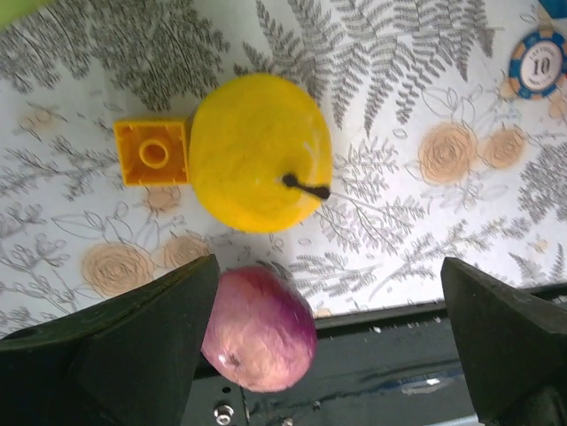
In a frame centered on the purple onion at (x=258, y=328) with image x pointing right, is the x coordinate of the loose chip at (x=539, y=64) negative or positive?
positive

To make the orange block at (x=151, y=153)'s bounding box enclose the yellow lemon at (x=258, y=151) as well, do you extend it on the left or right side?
right

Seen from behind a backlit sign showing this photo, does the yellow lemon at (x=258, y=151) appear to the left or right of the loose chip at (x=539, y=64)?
right

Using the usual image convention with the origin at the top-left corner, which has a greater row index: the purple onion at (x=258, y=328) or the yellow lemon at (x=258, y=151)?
the purple onion

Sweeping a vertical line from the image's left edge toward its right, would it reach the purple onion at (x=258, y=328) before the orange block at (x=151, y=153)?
no

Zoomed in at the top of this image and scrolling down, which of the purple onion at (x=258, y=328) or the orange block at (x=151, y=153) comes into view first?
the orange block

